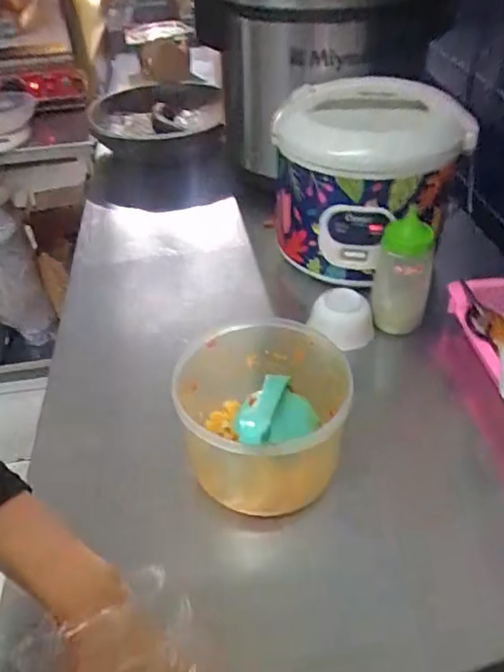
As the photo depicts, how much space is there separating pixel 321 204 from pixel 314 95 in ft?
0.45

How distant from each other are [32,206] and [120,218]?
119.0 centimetres

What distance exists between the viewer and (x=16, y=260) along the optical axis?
1518mm

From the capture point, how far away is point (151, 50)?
4.609 ft

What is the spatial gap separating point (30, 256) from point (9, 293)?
15.5 cm

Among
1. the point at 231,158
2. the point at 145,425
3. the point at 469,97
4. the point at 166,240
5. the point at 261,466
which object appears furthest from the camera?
the point at 231,158

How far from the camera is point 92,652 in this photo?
298 mm

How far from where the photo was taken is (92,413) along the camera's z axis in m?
0.61

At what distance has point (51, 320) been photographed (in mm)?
1745

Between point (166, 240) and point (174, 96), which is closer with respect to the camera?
point (166, 240)

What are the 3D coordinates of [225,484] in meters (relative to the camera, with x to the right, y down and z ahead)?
(-0.027, 0.151, 0.525)

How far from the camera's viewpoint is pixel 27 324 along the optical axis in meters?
1.72

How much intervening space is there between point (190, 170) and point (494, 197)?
0.67 metres

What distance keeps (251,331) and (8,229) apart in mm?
1153

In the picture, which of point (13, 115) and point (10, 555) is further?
point (13, 115)

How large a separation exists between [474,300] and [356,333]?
15.2 cm

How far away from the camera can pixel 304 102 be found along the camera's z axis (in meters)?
0.68

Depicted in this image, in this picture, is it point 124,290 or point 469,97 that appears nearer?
point 124,290

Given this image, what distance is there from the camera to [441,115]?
697mm

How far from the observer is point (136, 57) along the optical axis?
151.9cm

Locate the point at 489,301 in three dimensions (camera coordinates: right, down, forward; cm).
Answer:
(31.6, -4.6, 68.9)

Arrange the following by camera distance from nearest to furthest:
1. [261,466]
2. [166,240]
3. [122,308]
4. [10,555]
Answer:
[10,555], [261,466], [122,308], [166,240]

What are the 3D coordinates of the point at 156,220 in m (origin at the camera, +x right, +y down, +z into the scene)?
(-0.187, -0.227, 1.012)
